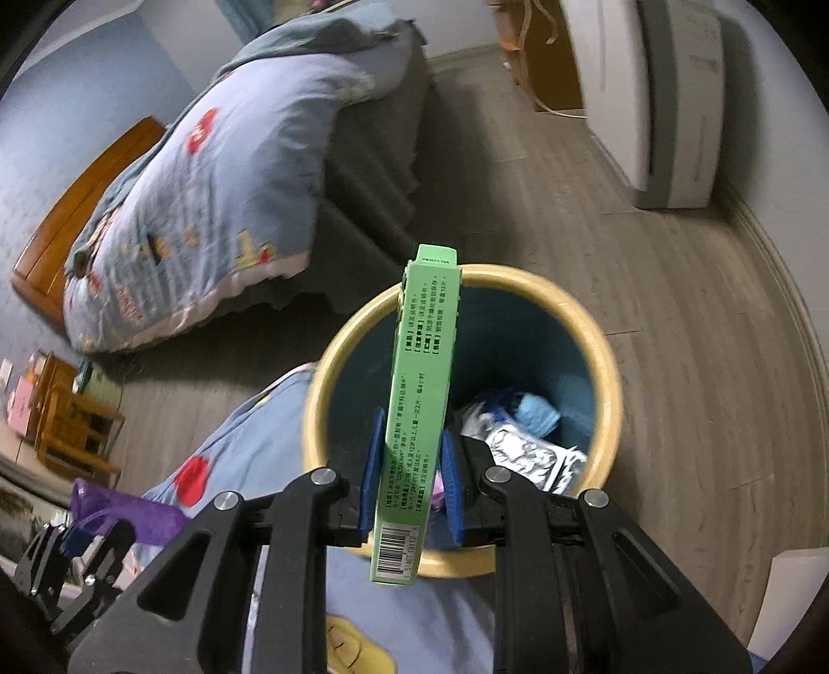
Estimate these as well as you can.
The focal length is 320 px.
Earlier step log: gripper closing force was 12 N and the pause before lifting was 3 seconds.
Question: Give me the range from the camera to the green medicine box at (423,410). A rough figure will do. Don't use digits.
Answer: Ten centimetres

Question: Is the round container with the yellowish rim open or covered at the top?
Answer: It is open at the top, with some wrappers visible inside.

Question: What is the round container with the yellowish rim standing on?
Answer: The wood-look floor

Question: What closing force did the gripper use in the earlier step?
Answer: 12 N

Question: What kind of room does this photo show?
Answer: It shows a bedroom with a patterned cover on the bed.

